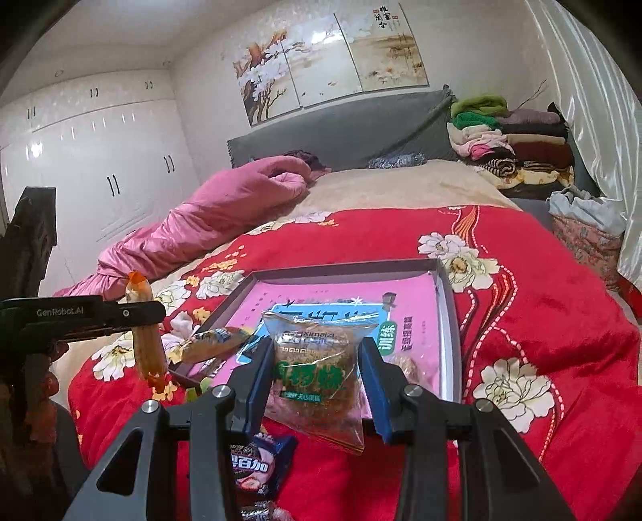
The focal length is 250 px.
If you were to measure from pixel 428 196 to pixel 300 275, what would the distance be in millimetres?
572

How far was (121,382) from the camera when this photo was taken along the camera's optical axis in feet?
0.878

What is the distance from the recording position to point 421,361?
0.683 feet

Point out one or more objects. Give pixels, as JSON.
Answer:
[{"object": "bed", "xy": [542, 281]}]

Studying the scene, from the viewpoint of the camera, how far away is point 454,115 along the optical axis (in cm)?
125.1

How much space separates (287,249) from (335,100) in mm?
2037

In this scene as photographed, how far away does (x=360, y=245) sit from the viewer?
46.7 centimetres

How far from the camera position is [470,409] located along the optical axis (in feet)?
0.207

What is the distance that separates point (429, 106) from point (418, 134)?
28.9 centimetres

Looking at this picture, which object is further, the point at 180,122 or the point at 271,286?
the point at 180,122

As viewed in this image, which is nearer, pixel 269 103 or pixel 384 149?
pixel 384 149

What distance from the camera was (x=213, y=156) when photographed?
2418 mm

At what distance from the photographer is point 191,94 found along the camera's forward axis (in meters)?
2.081

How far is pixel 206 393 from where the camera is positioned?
0.070m

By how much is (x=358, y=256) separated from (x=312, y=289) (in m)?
0.114

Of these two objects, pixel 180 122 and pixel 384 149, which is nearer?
pixel 384 149

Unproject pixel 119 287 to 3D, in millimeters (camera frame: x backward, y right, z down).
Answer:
(-637, -677, 24)

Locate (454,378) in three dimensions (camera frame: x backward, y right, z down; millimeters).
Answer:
(-163, 108, 78)
